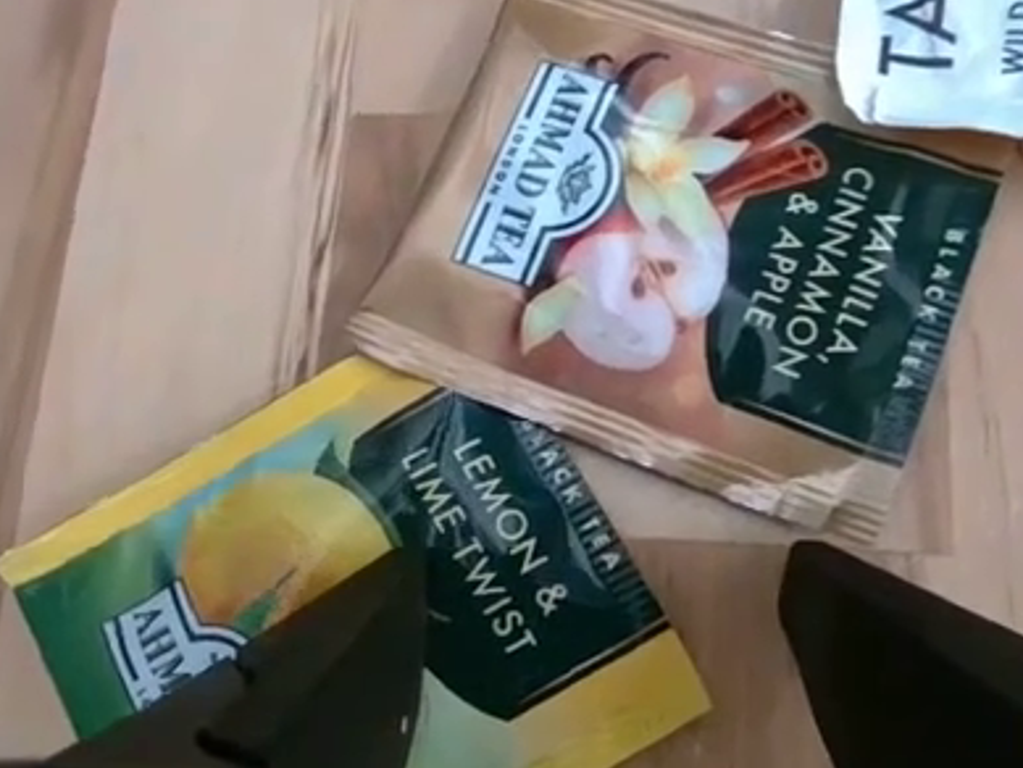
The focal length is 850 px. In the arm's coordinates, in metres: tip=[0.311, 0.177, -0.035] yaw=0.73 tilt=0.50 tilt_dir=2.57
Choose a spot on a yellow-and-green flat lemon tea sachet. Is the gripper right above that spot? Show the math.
Yellow-and-green flat lemon tea sachet: pixel (493, 611)
Going straight down, the gripper lands at: (626, 579)
Gap right in the image ≈ -0.015 m
Gap up in the image ≈ -0.003 m
Image right, in the arm's axes = (cos(yaw), sin(yaw)) = (cos(0.73), sin(0.73)) = (0.745, 0.667)
Image up, in the arm's axes = (-sin(yaw), cos(yaw)) = (-0.667, 0.745)
Move = gap right × image right + gap up × image up = -0.015 × (0.745, 0.667) + (-0.003) × (-0.667, 0.745) = (-0.009, -0.012) m
Target = tip + move = (0.311, 0.177) + (-0.009, -0.012) = (0.302, 0.165) m
Length of the move = √((-0.009)² + (-0.012)²) = 0.015 m
Lined up (within 0.02 m)? 0.015 < 0.02, so yes
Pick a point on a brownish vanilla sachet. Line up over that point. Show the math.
Brownish vanilla sachet: pixel (700, 251)
Going straight down, the gripper lands at: (626, 579)
Gap right in the image ≈ 0.010 m
Gap up in the image ≈ 0.039 m
Image right, in the arm's axes = (cos(yaw), sin(yaw)) = (cos(0.73), sin(0.73)) = (0.745, 0.667)
Image up, in the arm's axes = (-sin(yaw), cos(yaw)) = (-0.667, 0.745)
Move = gap right × image right + gap up × image up = 0.010 × (0.745, 0.667) + 0.039 × (-0.667, 0.745) = (-0.019, 0.036) m
Target = tip + move = (0.311, 0.177) + (-0.019, 0.036) = (0.292, 0.213) m
Length of the move = √((-0.019)² + 0.036²) = 0.041 m
Lined up before moving (within 0.02 m)? 0.041 ≥ 0.02, so no
